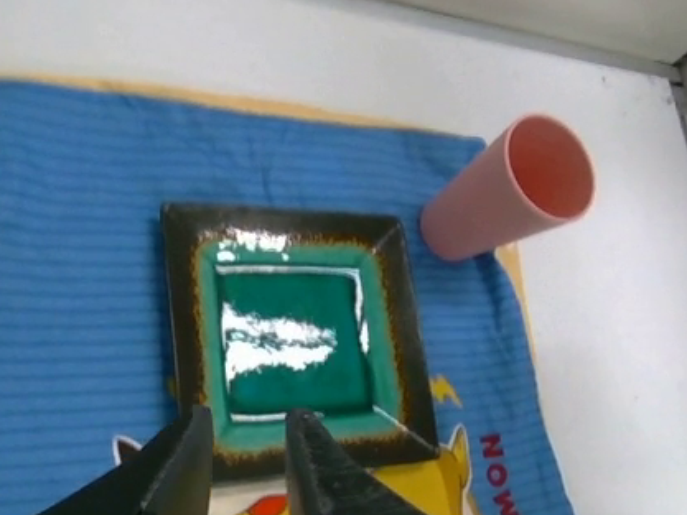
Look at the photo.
[request] Looking at the picture, what's the actual width of the pink plastic cup? Report lengths in cm.
[reply] Approximately 7.2 centimetres.
[request] depth of the plate
Report lengths in cm.
[reply] Approximately 50.3 centimetres.
[request] Please estimate the real-world length of the pink plastic cup, taking its longest visible dimension. Report lengths in cm.
[reply] Approximately 13.4 centimetres.
[request] The pink plastic cup at (483,216) from the plate at (292,301), distance? Report lengths in cm.
[reply] Approximately 16.2 centimetres.
